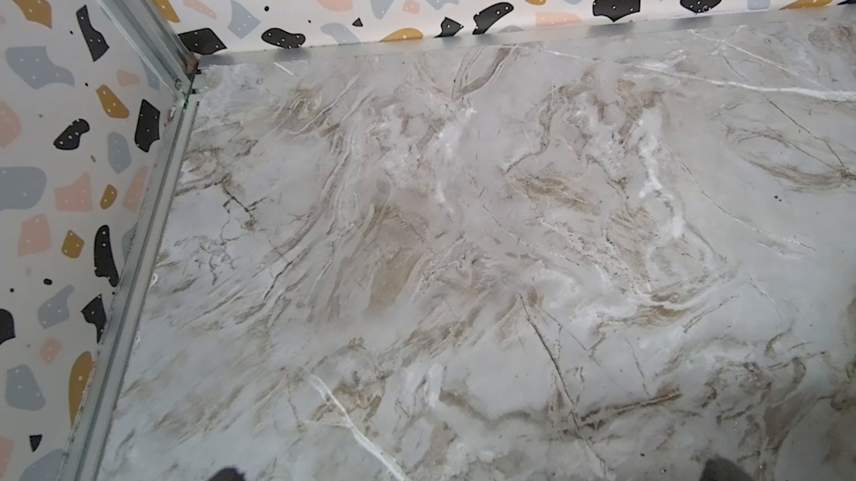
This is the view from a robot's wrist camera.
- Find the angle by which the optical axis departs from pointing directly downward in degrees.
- 28°
